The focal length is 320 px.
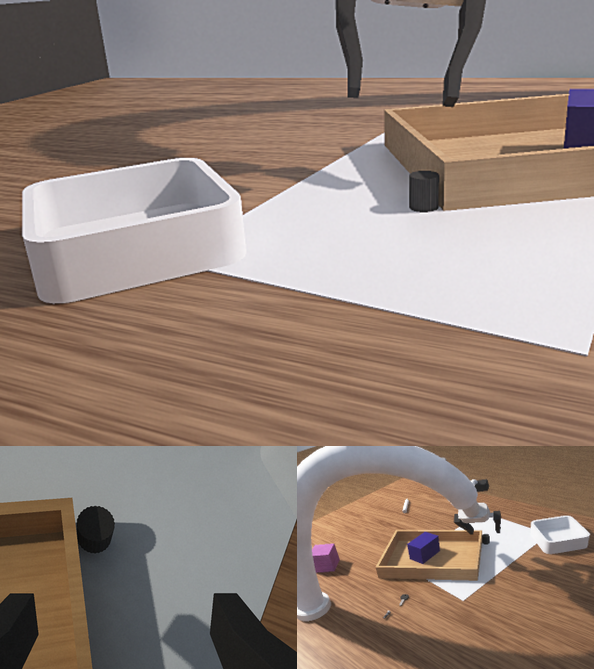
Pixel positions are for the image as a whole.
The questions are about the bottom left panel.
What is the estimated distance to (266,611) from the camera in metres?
0.223

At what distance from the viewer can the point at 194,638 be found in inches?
8.18

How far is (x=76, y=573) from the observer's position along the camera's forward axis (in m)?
0.165

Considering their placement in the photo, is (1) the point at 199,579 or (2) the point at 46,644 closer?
(2) the point at 46,644

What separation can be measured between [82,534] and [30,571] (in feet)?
0.141

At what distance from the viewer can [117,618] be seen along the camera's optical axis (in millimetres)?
202

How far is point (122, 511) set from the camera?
221 mm

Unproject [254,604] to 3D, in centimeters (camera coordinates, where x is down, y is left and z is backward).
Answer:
(3.2, -7.4, -22.2)

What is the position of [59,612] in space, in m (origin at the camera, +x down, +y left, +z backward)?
(0.033, 0.054, -0.193)

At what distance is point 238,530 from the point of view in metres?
0.234

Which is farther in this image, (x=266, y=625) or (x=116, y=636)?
(x=266, y=625)

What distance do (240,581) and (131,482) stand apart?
105 mm

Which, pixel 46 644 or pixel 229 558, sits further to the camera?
pixel 229 558

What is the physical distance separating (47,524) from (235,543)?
0.131 metres

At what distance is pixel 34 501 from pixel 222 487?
0.140 meters

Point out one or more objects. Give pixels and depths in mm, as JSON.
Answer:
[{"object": "cap", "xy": [95, 529], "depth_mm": 186}]

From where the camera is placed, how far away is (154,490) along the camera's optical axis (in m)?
0.230

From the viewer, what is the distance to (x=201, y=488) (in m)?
0.238
